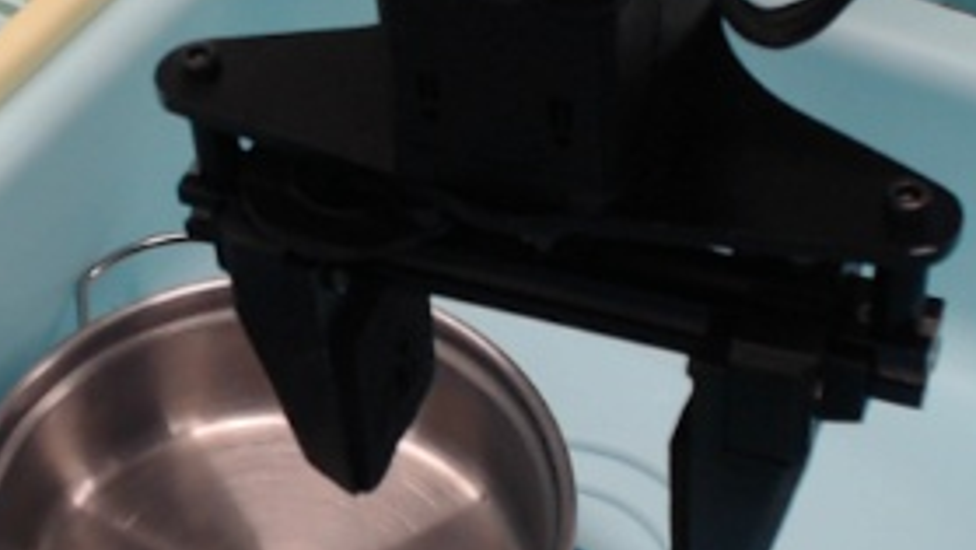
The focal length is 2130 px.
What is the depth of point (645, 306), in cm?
26.6
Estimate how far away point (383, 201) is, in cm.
28.0
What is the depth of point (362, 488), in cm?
30.4
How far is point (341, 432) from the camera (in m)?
0.295
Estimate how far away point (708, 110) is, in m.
0.259
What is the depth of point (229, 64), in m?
0.274
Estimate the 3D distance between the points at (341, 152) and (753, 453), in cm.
6.3
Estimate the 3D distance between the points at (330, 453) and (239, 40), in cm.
6.2
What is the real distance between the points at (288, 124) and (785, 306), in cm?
6.5
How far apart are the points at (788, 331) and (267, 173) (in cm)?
7.0
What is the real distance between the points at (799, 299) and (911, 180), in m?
0.019
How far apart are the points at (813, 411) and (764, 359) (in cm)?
1.2
